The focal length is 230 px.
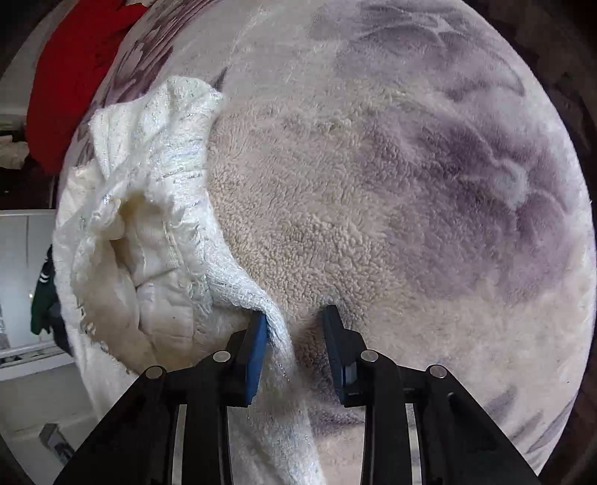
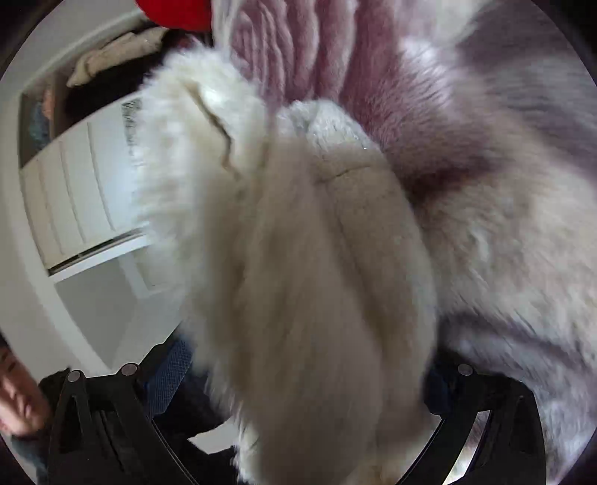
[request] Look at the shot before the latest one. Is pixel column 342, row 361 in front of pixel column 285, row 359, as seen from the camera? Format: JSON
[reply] {"answer": true}
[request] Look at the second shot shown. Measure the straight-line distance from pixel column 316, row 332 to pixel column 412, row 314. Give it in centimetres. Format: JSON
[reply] {"answer_cm": 3.0}
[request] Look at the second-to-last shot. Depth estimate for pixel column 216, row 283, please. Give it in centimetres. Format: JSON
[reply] {"answer_cm": 10.3}
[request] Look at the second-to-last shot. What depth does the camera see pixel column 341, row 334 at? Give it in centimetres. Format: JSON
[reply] {"answer_cm": 8.6}
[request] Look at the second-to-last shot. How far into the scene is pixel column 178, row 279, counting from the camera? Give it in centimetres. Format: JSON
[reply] {"answer_cm": 10.9}
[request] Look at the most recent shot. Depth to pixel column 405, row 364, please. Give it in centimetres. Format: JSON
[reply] {"answer_cm": 6.1}
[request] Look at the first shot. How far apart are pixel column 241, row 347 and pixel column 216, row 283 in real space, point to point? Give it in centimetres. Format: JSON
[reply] {"answer_cm": 3.7}
